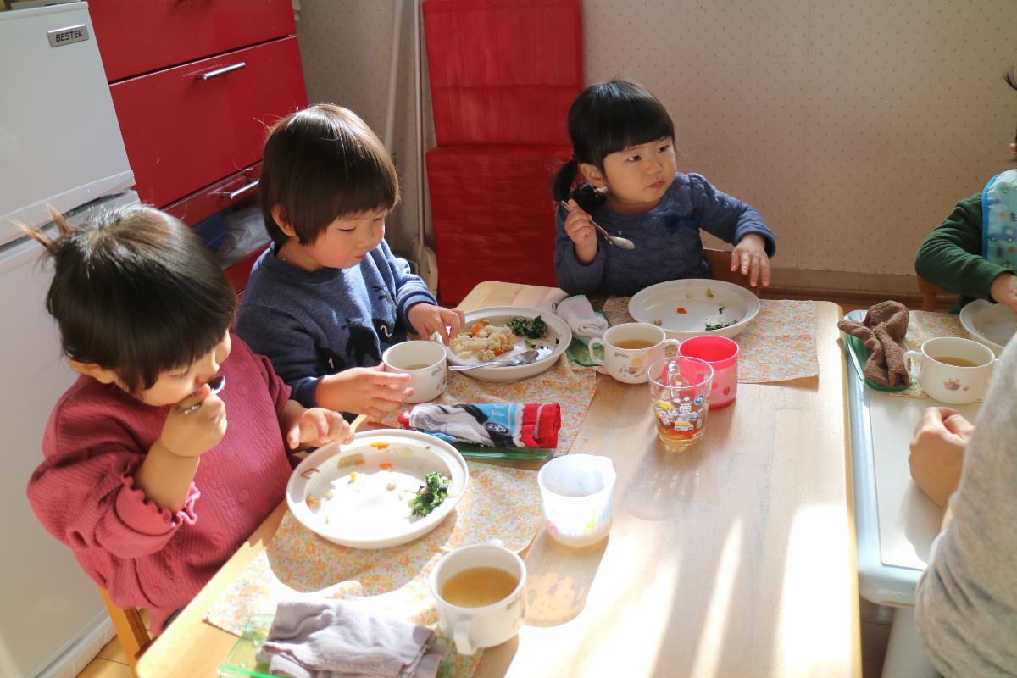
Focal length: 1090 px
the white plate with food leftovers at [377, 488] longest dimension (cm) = 20
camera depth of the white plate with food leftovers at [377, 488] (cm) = 120
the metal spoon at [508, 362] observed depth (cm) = 140
